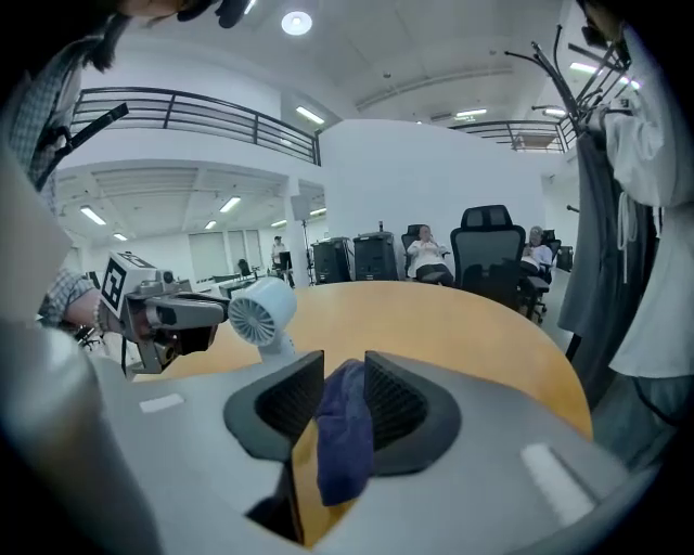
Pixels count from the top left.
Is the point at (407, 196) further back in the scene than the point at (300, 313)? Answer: Yes.
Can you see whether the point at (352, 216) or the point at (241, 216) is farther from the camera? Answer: The point at (241, 216).
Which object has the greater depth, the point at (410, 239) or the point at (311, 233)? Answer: The point at (311, 233).
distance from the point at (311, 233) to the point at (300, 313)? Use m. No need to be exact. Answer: Approx. 5.3 m.
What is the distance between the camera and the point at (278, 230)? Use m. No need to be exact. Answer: Approx. 5.5 m.
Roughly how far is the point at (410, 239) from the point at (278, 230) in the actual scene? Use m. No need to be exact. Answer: Approx. 4.9 m.
